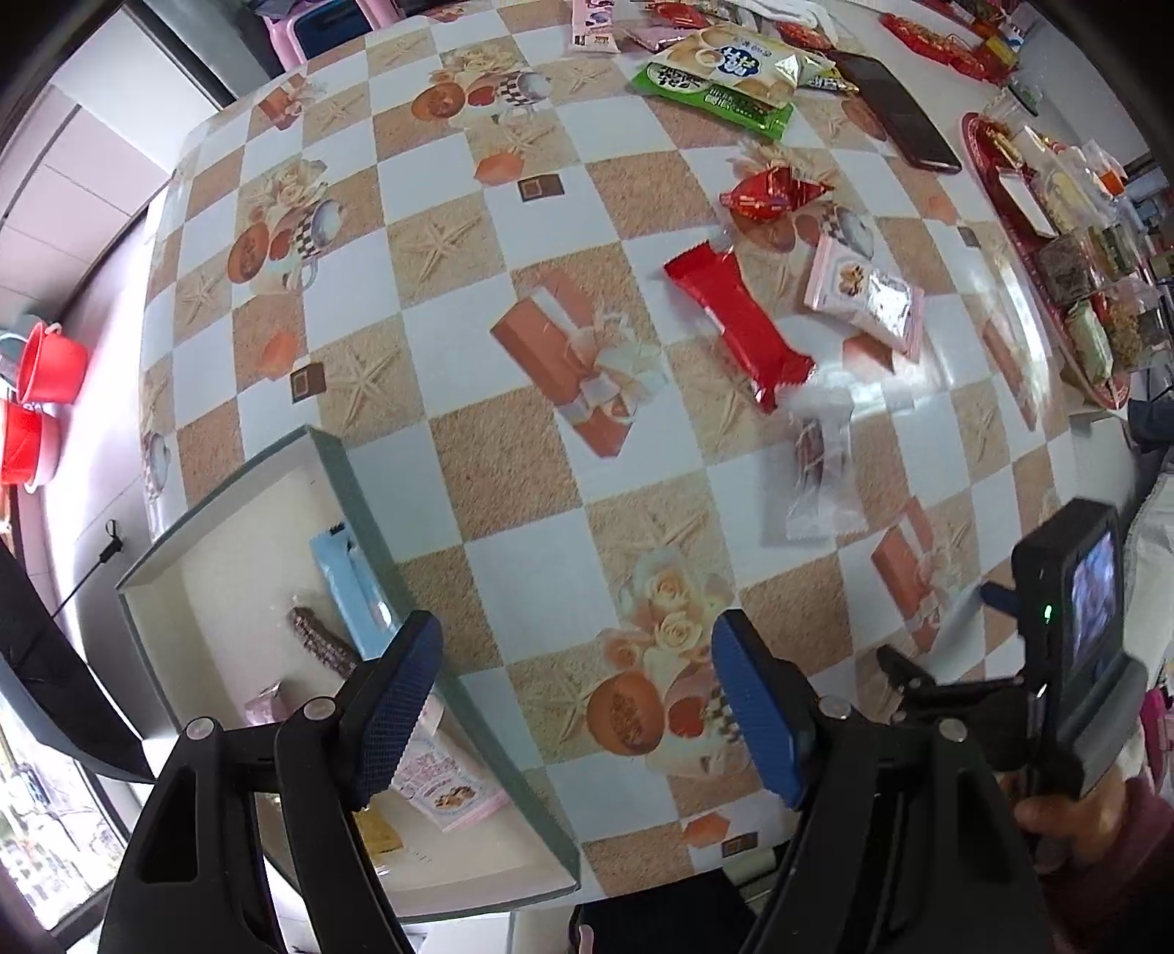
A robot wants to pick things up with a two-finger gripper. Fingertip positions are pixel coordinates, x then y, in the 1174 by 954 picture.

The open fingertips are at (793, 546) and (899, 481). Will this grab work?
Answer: No

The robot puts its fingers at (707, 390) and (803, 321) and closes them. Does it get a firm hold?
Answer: Yes

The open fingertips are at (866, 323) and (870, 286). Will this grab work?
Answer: No

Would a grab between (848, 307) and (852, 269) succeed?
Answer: No

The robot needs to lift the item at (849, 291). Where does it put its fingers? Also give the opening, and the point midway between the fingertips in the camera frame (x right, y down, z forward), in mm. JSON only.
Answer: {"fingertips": [[858, 353], [875, 262]], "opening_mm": 73, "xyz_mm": [173, -115, 208]}

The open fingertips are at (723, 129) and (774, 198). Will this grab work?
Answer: No

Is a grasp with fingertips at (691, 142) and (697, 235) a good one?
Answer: No

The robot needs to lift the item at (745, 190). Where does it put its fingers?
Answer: [[752, 164], [794, 255]]

